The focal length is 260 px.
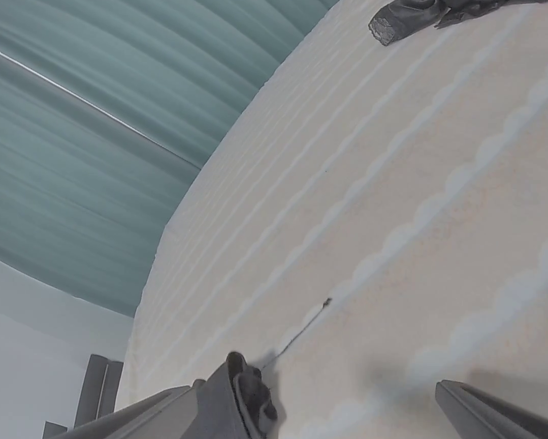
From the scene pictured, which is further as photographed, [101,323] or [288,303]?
[101,323]

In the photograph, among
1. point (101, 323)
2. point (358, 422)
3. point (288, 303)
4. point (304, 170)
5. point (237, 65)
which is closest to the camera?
point (358, 422)

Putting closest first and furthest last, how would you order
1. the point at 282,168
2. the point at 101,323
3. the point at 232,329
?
the point at 232,329 < the point at 282,168 < the point at 101,323

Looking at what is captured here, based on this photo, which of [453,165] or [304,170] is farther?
[304,170]

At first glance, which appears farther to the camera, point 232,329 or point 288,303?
point 232,329

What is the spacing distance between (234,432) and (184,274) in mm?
451

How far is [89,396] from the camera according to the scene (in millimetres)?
1555

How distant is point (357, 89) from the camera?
1.088 ft

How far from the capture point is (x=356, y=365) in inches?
5.34

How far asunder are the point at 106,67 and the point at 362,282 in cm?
178.2

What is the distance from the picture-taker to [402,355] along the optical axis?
0.116m

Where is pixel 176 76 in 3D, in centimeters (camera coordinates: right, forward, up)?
(-56.2, 140.2, 81.3)

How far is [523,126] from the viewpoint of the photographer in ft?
0.386

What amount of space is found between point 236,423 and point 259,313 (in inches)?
4.23

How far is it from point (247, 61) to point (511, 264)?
5.338ft

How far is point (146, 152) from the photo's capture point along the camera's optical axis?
160.1cm

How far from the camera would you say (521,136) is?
11.7cm

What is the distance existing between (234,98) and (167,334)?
138.5 cm

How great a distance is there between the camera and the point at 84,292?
2.047 meters

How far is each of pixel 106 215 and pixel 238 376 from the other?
6.441 feet

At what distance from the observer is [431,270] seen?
129 mm

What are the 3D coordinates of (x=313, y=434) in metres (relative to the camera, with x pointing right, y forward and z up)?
(0.021, 0.130, -0.132)

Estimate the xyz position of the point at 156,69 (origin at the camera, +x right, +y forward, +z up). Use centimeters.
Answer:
(-67.1, 136.5, 85.1)
